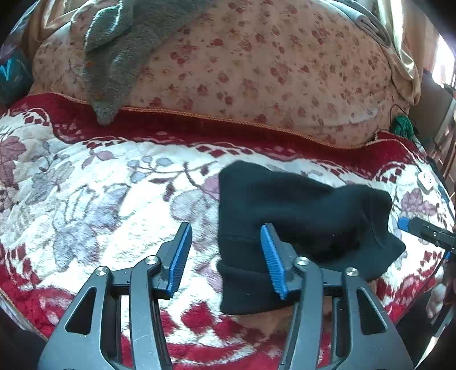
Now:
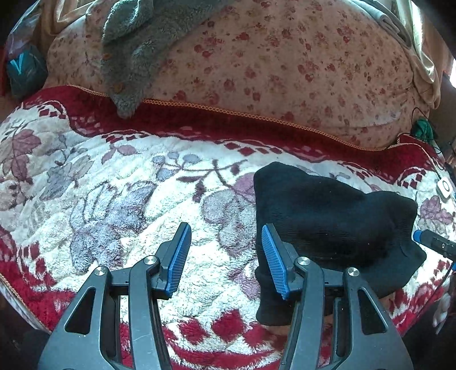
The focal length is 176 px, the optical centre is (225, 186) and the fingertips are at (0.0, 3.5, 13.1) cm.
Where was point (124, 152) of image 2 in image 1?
[103, 157]
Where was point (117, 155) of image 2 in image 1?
[96, 161]
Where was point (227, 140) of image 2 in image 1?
[199, 143]
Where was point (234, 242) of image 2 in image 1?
[200, 237]
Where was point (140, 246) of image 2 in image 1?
[114, 242]
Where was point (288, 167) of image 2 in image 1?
[252, 165]
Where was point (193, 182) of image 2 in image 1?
[164, 183]
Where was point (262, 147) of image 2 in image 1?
[233, 149]
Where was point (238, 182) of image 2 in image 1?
[207, 182]
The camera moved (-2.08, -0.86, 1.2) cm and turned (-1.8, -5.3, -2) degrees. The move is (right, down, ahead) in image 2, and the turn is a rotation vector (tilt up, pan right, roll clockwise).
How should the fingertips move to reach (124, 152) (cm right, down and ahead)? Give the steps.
Match in image 1: (103, 157)
Lens distortion: too large to triangulate
Depth: about 27.0 cm
Right of the camera: about -17.9 cm
Down from the camera: about -6.1 cm
From the fingertips = (right, down, depth) - fingertips = (-17.9, -6.1, 27.0) - (0.0, 3.5, 13.1) = (-17.9, -9.6, 13.9) cm
Is that point where the fingertips would close? no
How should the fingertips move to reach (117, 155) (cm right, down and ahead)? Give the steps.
Match in image 1: (96, 161)
Lens distortion: too large to triangulate
Depth: about 26.3 cm
Right of the camera: about -19.1 cm
Down from the camera: about -5.4 cm
From the fingertips = (right, down, depth) - fingertips = (-19.1, -5.4, 26.3) - (0.0, 3.5, 13.1) = (-19.1, -8.9, 13.2) cm
Is that point where the fingertips would close? no
